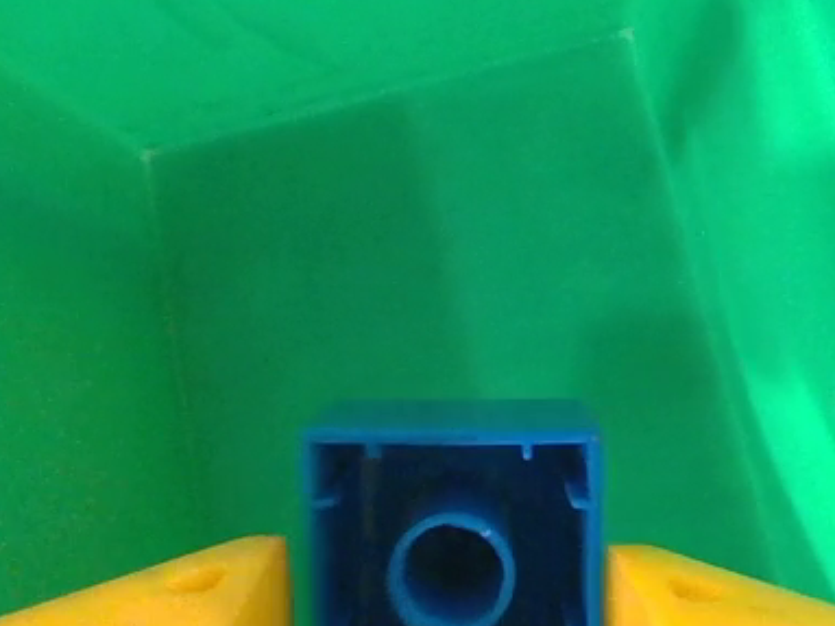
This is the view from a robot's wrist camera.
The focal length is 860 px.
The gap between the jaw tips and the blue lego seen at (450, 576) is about 0.4cm.
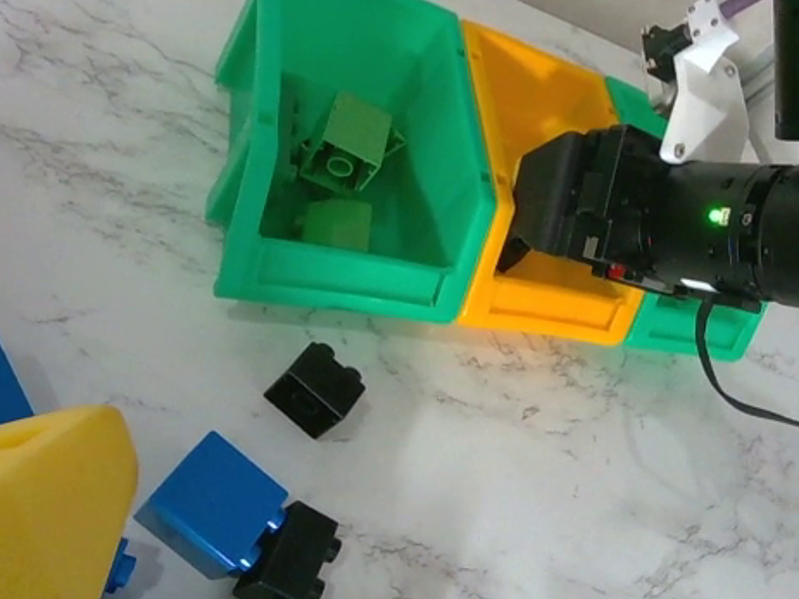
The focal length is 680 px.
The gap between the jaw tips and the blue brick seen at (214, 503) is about 18.1cm.
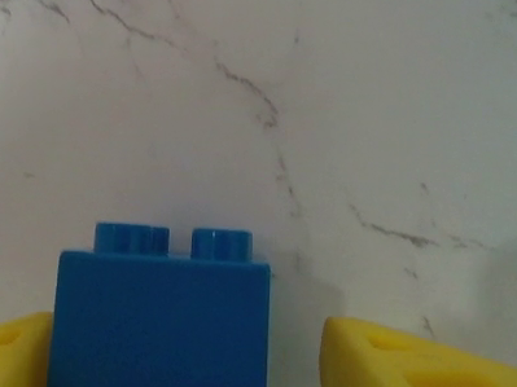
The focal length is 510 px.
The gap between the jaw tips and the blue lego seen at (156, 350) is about 2.2cm.
